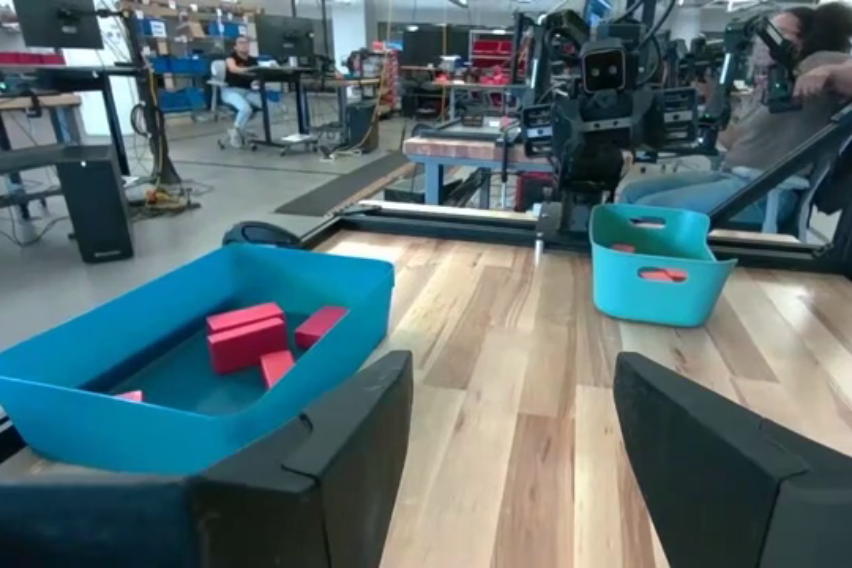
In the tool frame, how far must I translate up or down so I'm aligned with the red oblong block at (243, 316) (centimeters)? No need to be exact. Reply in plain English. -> The up/down move of the end effector in its own frame that lines it up with the red oblong block at (243, 316) is 12cm down.
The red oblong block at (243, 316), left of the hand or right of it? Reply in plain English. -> The red oblong block at (243, 316) is positioned to the gripper's left.
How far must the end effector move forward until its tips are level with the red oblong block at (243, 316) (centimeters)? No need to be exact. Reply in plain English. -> The approach-axis offset between the TCP and the red oblong block at (243, 316) is 32cm.
